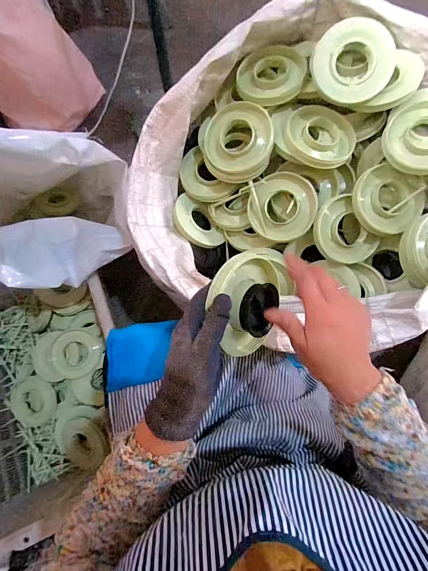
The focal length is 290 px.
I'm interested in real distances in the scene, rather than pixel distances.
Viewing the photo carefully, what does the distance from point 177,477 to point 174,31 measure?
1674 millimetres

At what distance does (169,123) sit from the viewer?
0.526 metres

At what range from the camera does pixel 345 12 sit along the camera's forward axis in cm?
53.1

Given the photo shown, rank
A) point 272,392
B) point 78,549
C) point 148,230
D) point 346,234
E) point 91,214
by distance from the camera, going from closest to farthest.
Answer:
point 78,549 < point 272,392 < point 148,230 < point 346,234 < point 91,214

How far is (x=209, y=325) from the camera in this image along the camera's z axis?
0.305 m

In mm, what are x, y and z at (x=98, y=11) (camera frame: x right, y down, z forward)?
(-552, -1315, 1391)

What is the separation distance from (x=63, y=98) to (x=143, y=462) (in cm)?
126.0

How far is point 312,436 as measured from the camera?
429 mm

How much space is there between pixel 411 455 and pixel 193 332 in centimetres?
25.0

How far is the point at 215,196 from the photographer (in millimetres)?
614

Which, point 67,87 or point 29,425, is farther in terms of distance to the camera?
point 67,87

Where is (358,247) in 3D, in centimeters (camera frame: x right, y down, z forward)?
(27.9, -7.2, 55.8)

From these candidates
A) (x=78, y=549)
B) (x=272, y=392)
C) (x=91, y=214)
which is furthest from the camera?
(x=91, y=214)

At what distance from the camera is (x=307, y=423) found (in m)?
0.443

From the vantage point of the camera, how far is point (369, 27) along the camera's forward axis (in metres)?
0.484

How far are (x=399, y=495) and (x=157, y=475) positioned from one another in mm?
252

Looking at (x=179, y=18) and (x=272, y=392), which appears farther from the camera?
(x=179, y=18)

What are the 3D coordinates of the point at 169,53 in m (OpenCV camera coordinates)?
(-0.203, -1.070, 1.338)

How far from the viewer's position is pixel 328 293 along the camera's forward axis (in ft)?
0.978

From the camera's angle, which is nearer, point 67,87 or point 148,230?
point 148,230

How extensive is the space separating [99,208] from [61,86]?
424 mm

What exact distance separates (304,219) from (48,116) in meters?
1.131

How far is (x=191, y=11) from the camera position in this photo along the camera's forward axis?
1.264m
